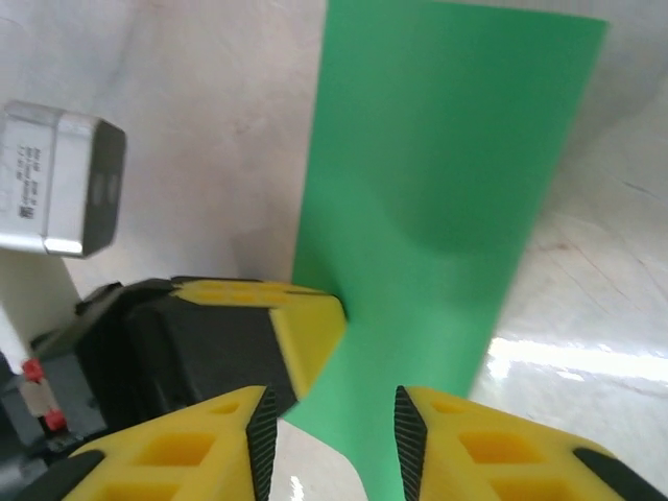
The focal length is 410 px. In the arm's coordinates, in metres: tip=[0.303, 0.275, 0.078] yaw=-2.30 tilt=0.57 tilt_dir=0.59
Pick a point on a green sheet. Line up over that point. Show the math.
Green sheet: at (446, 106)
Spot straight below the gripper: (433, 297)
Error right in the image ≈ 0.000 m
Error up in the image ≈ 0.064 m
Image right, in the arm's axes = (cos(yaw), sin(yaw)) = (cos(-2.30), sin(-2.30)) = (-0.666, -0.746)
Image up, in the arm's axes = (-sin(yaw), cos(yaw)) = (0.746, -0.666)
Move = error right · image right + error up · image up = 0.000 · (-0.666, -0.746) + 0.064 · (0.746, -0.666) = (0.048, -0.043) m
New position = tip + move = (0.303, 0.275) + (0.048, -0.043) = (0.351, 0.232) m
Distance to move = √(0.048² + (-0.043)²) = 0.064 m
Already lined up (within 0.02 m)? 0.064 ≥ 0.02, so no
